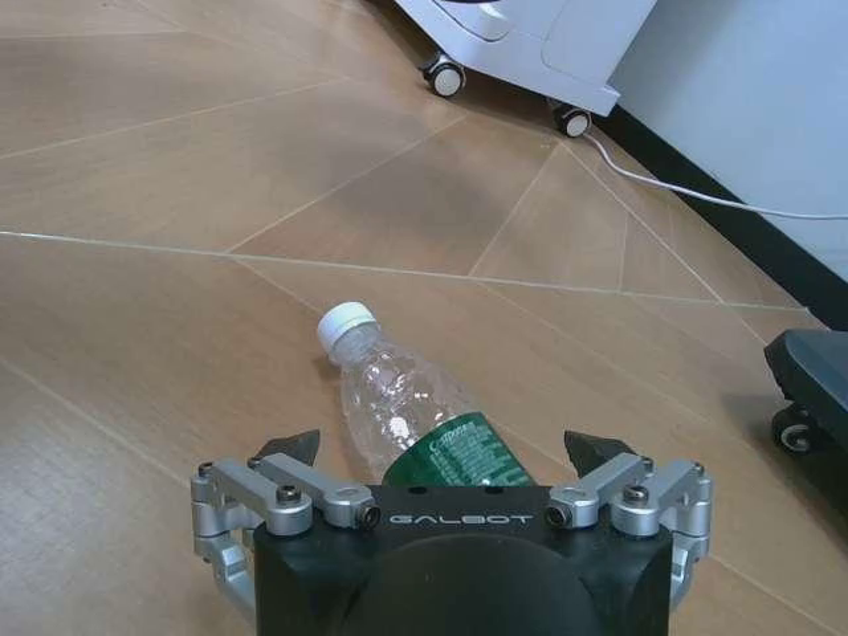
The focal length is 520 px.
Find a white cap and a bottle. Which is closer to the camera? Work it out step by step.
White cap: pixel (346, 317), depth ≈ 27.0 cm
Bottle: pixel (419, 431), depth ≈ 22.6 cm
Comparison: 22.6 < 27.0
Answer: bottle
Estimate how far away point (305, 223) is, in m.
0.406
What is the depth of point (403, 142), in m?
0.610
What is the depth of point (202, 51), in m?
0.568
